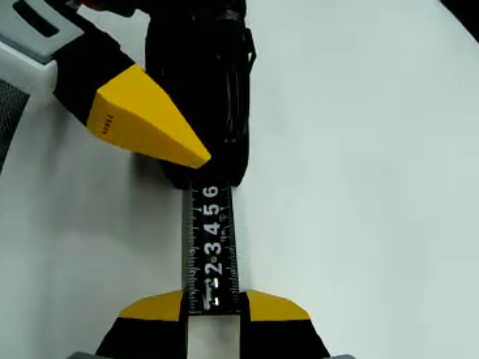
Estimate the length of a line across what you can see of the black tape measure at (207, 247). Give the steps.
Real size: about 2.3 cm
Edge pixels: (184, 248), (235, 246)
Size in pixels = sqrt((235 - 184)^2 + (248 - 246)^2) = 51 px
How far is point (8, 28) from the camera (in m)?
0.077
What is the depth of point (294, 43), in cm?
20.8
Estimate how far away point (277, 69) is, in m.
0.193
